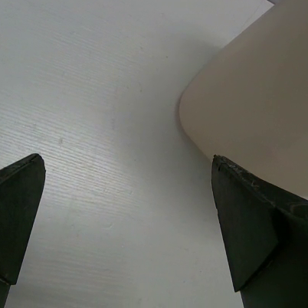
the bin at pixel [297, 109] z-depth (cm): 24
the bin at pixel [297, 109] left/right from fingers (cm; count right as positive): 13
